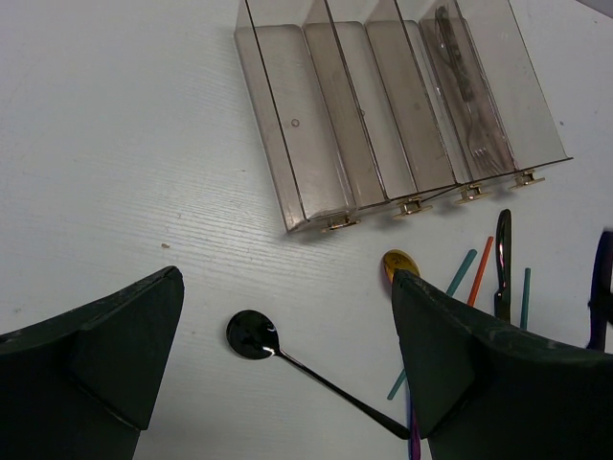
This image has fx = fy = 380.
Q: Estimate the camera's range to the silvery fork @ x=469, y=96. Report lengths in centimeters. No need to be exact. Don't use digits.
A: Forty-five centimetres.
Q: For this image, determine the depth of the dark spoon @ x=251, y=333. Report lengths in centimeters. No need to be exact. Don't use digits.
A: Thirty-two centimetres.
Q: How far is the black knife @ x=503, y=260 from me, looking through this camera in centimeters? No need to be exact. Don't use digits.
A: Forty-three centimetres.
